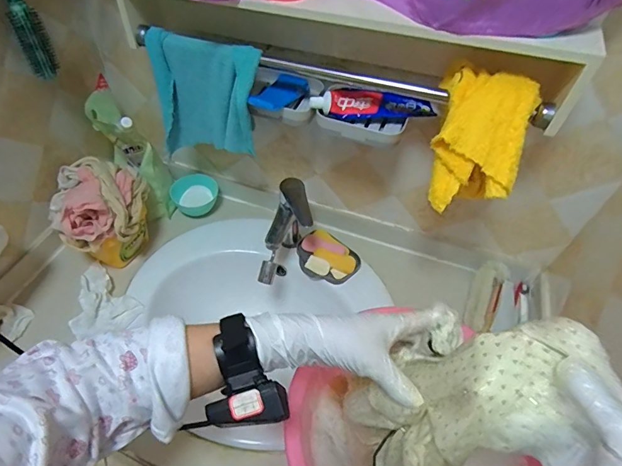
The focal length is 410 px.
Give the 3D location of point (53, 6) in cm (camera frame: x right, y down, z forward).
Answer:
(-42.0, -36.9, 62.6)

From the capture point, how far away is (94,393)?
316 mm

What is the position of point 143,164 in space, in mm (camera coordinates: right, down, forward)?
(-320, -130, 749)

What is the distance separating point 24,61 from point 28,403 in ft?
1.811

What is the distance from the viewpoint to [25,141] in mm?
639

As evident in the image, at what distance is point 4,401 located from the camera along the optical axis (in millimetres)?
258

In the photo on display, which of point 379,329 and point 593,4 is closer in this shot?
point 379,329

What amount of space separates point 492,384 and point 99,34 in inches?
31.70

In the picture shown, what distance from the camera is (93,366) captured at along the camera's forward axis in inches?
12.18

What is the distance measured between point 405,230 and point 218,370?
1.840ft

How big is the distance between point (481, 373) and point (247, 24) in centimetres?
73.9

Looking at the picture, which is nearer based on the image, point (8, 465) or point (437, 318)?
point (8, 465)

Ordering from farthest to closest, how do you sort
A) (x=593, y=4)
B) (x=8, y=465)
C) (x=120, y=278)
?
(x=120, y=278) → (x=593, y=4) → (x=8, y=465)

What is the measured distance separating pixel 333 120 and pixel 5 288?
0.646 meters

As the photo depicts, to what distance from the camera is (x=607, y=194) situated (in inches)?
25.69

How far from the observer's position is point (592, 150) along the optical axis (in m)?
0.610

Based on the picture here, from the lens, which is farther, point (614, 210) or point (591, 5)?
point (614, 210)

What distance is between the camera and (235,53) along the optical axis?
0.569 m

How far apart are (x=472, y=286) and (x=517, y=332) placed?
0.500 meters

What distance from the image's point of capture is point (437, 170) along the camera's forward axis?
519 millimetres

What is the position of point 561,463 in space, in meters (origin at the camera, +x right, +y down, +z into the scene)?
(0.165, 0.154, 0.292)

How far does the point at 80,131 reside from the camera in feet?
2.389

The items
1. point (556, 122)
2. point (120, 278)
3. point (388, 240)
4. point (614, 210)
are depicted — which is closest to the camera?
point (556, 122)
